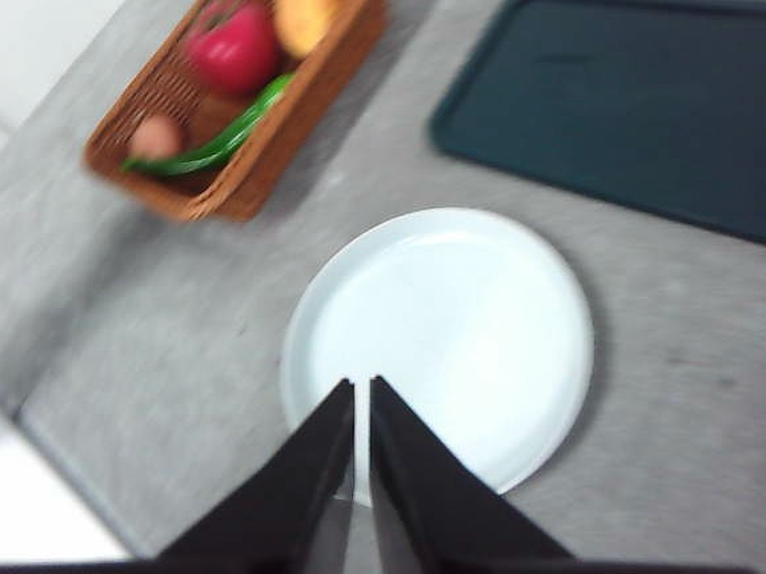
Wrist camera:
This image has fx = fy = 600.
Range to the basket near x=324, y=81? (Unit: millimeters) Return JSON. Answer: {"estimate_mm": 481}
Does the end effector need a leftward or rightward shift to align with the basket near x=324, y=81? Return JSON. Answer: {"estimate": "left"}
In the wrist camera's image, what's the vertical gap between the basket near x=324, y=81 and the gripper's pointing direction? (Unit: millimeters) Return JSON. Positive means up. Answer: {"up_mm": 26}
